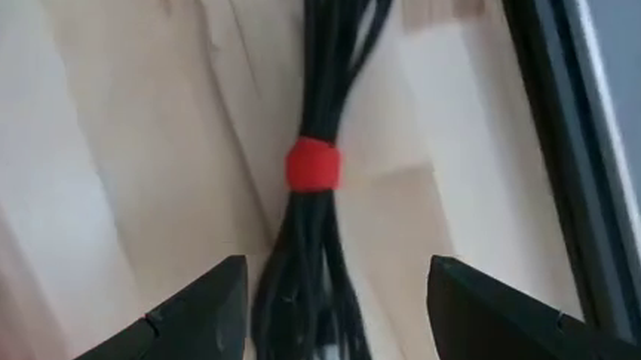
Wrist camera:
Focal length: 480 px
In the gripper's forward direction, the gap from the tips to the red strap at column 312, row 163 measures 7.5 centimetres.
